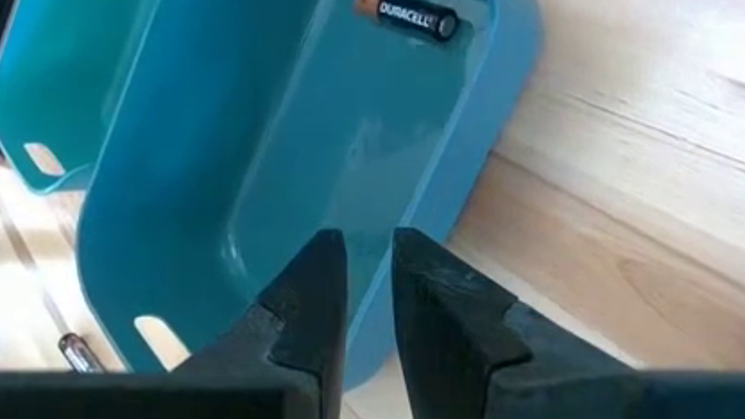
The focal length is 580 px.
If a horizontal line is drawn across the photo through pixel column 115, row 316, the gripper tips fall above it.
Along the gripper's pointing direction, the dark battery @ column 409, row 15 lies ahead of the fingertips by 15 centimetres.
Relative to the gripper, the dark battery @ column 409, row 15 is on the right.
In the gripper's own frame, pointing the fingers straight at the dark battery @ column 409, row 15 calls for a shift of 3 centimetres to the right and 3 centimetres up.
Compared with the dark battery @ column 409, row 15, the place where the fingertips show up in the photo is lower.
